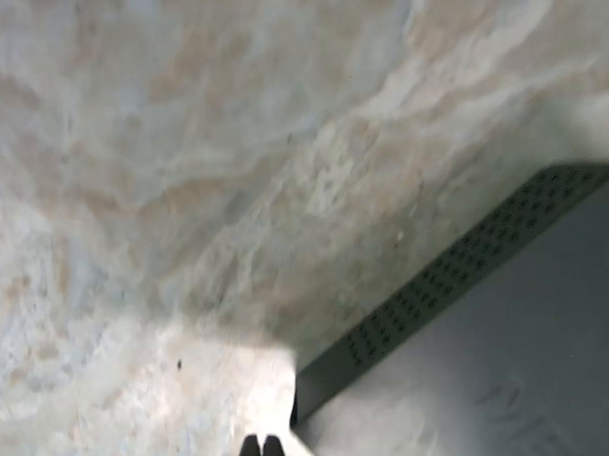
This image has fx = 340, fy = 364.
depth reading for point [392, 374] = 95 mm
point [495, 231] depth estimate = 104 mm
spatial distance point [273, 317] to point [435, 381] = 51 mm
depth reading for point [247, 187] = 109 mm
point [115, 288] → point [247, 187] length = 57 mm
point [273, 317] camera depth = 115 mm
